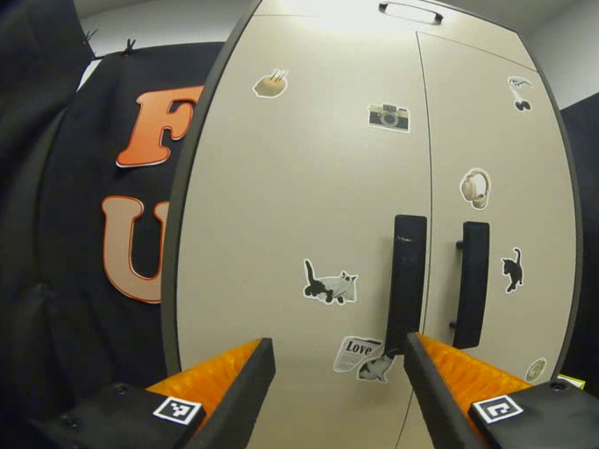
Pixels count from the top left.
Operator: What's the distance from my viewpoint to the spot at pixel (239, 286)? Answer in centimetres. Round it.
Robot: 25
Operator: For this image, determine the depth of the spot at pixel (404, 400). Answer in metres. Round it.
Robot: 0.23
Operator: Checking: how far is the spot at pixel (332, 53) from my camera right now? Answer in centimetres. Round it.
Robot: 28
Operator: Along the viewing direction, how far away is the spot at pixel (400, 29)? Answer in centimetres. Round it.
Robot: 29
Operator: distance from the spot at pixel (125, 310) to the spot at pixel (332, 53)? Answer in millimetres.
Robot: 874
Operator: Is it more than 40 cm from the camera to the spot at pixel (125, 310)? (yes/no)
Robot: yes
